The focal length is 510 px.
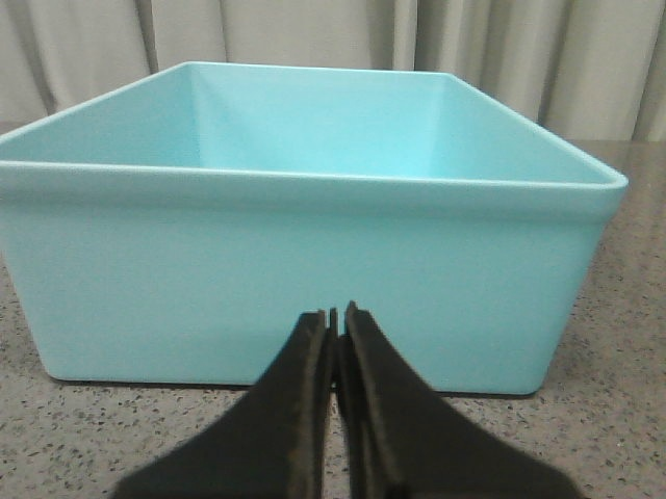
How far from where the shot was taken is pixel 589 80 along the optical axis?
677mm

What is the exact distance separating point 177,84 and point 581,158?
0.323 metres

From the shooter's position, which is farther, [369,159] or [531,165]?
[369,159]

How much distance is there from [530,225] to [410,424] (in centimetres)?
13.0

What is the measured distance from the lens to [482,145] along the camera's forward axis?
340mm

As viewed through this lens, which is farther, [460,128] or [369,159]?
[369,159]

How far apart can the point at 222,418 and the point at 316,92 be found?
0.420 meters

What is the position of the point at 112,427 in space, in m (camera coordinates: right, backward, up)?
(-0.086, -0.201, -0.079)

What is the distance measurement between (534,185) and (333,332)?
9.6 centimetres

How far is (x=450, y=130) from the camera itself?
0.425 meters

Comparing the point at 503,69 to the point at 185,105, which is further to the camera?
the point at 503,69

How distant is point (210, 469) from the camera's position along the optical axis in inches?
2.33

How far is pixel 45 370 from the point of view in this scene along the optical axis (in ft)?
0.751

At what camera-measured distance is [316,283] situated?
0.640 feet

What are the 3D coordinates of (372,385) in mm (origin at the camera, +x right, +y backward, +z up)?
(6, -84, -26)

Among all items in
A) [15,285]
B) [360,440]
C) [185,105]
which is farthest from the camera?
[185,105]

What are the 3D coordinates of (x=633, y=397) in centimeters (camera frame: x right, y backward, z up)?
(13.3, -22.9, -7.6)

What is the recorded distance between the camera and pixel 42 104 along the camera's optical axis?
0.653 m

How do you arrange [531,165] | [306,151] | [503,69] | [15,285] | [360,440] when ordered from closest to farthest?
[360,440], [15,285], [531,165], [306,151], [503,69]

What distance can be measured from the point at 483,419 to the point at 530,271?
6.8 cm

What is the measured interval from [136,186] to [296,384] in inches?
4.62

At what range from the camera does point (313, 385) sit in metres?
0.088

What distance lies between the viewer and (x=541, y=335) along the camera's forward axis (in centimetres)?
20.7
